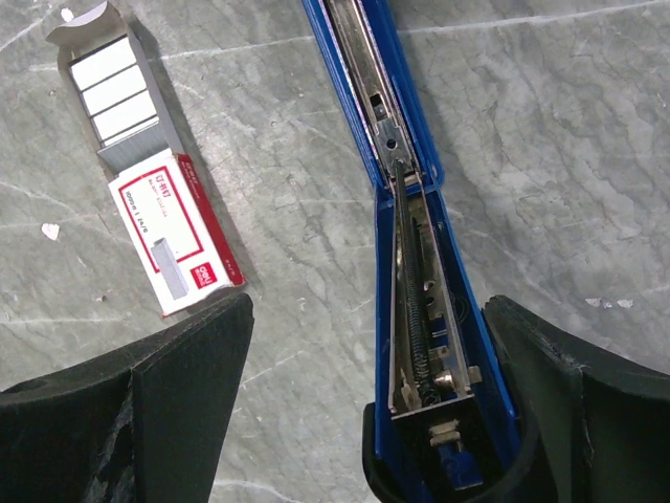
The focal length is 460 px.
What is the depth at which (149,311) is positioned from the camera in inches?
9.61

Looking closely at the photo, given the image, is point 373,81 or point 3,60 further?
point 3,60

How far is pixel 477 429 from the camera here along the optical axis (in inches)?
3.12

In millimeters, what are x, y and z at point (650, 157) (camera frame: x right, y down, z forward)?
(138, -41, 184)

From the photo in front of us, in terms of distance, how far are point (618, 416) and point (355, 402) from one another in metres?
0.175

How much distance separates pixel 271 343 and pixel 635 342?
0.173 m

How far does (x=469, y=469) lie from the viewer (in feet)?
0.263

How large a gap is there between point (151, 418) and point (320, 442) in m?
0.157

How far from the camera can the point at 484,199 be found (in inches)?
7.94

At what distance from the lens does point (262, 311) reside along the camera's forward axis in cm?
23.1

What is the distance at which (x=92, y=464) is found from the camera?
0.243 ft

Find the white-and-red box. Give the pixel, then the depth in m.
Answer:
(176, 233), 0.216 m

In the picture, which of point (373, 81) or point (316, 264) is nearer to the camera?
point (373, 81)

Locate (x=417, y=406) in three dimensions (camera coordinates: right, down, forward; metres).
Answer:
(0.015, 0.027, 0.079)

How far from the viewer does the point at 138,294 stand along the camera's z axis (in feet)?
0.802

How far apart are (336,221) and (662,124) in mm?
151

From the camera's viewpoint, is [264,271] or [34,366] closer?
[264,271]

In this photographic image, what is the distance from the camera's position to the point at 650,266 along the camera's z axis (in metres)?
0.188
